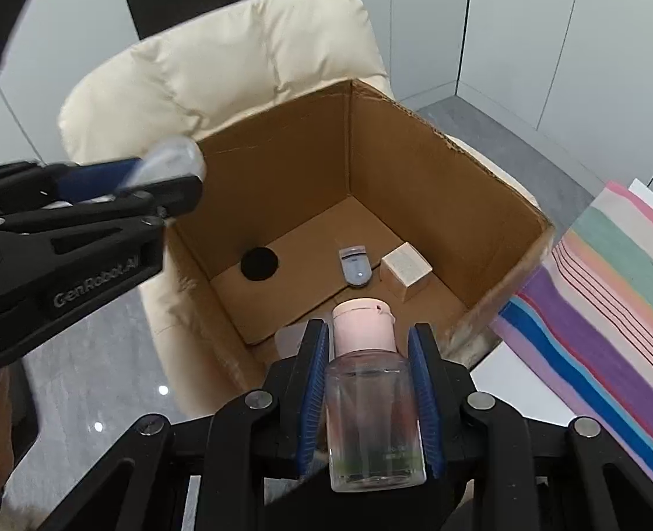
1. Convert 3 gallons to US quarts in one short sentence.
Three US gallons equal 12 US quarts.
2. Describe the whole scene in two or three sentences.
A black gripper with blue pads holds a clear bottle with a pale pink cap in front of an open cardboard box resting on a cream padded seat. Inside the box are a few small items, including a black round disc, a grey object and a small pale block. A second gripper arm reaches in from the left, and a colourful striped cloth lies on the right.
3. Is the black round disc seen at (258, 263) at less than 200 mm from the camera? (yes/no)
no
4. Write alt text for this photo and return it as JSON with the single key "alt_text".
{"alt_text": "A robotic gripper holding a clear bottle with a pink cap in front of an open cardboard box on a cream padded seat, with a striped cloth to the right."}
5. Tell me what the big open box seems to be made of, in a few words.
Brown cardboard
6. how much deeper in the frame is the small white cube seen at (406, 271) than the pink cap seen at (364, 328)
about 319 mm
